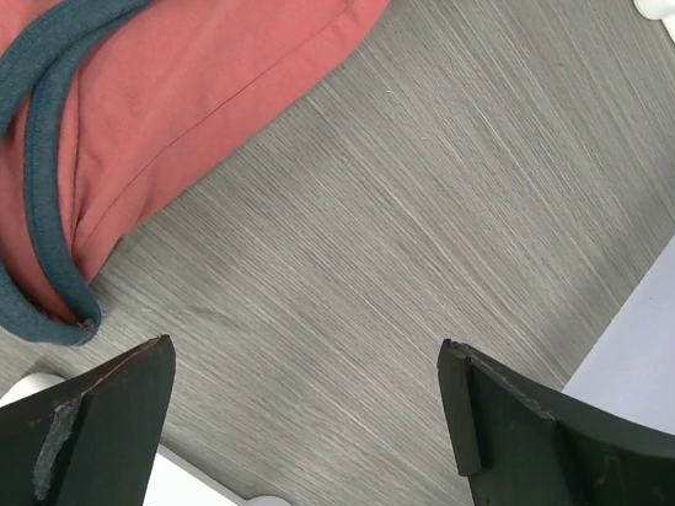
> Because of the red cloth at pixel (189, 79), which side of the frame is the safe lane, right or left?
right
> Would the centre of the photo get closer to the navy strap at pixel (59, 39) if the navy strap at pixel (59, 39) were nudged slightly leftward?
no
